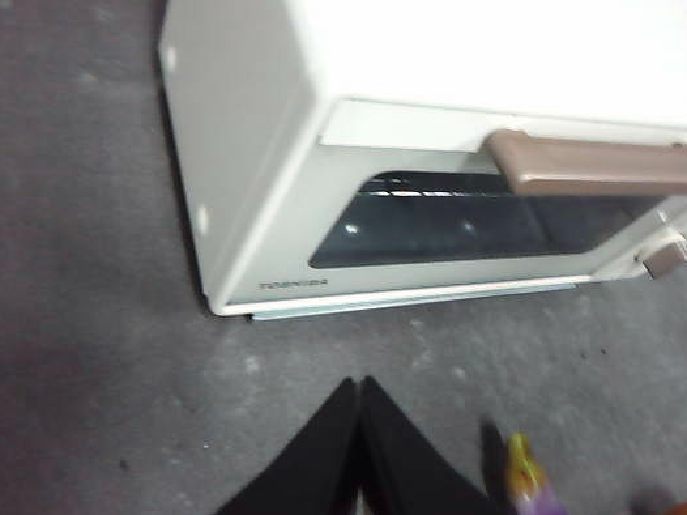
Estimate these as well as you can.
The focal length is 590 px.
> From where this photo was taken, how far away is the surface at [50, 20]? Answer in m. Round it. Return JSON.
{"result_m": 0.44}
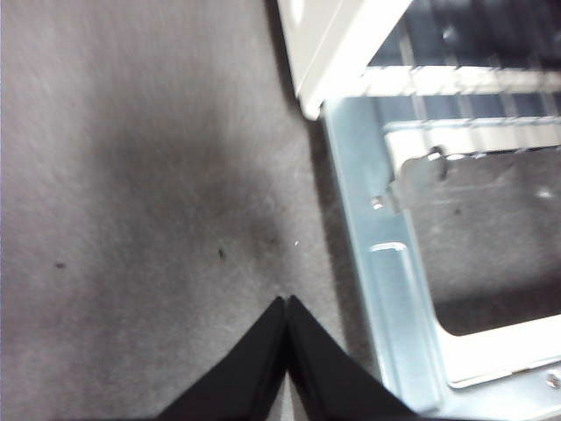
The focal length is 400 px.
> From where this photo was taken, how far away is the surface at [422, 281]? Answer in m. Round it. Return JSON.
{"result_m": 0.18}
